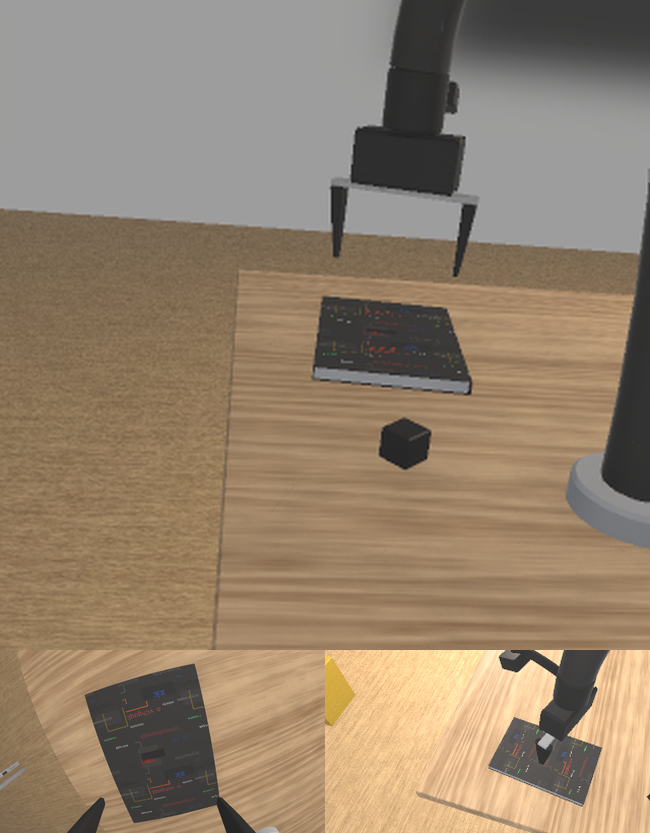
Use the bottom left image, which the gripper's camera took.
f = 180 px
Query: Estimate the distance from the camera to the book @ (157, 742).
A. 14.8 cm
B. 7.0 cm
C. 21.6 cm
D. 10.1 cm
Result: C
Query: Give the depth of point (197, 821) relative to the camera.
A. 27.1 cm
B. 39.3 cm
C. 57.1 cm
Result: A
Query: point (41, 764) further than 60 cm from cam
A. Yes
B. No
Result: A
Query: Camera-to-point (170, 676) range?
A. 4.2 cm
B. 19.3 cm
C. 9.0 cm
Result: B
